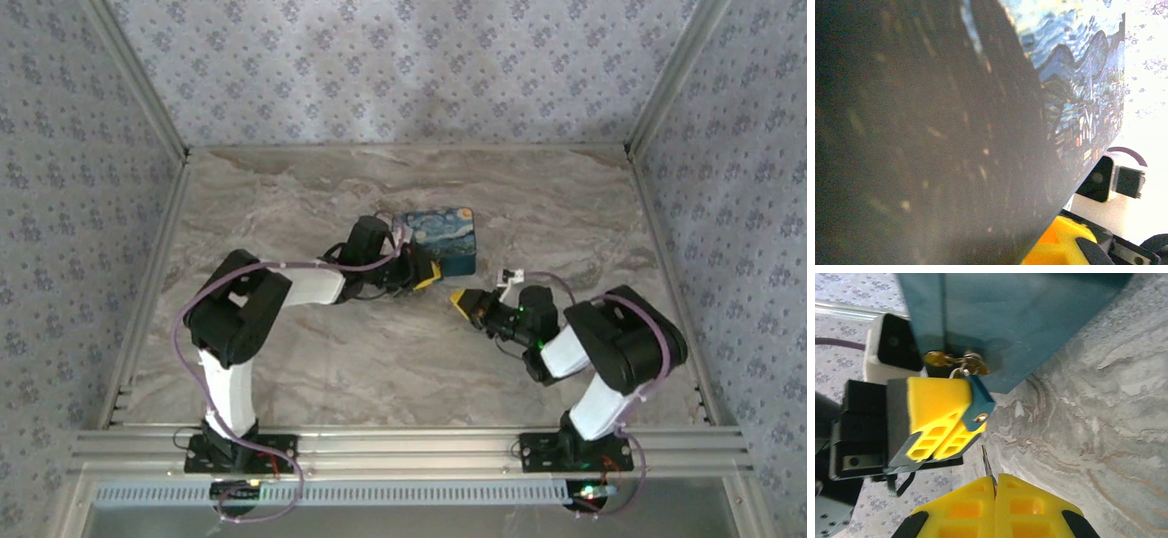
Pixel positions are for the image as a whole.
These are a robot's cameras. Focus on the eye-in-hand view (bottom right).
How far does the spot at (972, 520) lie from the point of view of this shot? approx. 2.3in
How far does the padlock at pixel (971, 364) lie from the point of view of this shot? approx. 4.5in
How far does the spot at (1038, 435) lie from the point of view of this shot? approx. 7.3in
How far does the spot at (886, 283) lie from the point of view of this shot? approx. 24.2in
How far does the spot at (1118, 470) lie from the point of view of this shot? approx. 4.3in
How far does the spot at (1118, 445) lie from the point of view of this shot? approx. 4.3in
